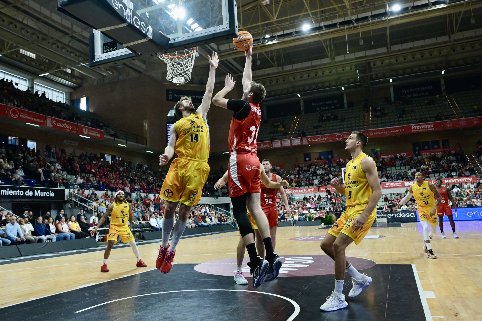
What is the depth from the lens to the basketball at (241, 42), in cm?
514.1
